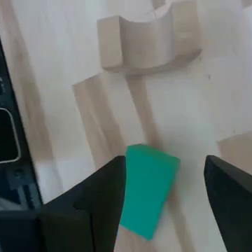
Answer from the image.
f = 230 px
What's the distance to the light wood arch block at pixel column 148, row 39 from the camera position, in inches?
5.1 inches
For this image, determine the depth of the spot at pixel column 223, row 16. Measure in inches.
5.3 inches
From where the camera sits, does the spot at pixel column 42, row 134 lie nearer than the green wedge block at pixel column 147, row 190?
no
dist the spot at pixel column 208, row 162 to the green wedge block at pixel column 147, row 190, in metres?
0.050 metres
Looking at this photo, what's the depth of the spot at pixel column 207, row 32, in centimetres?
13.7 centimetres
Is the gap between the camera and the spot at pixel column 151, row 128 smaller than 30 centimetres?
yes
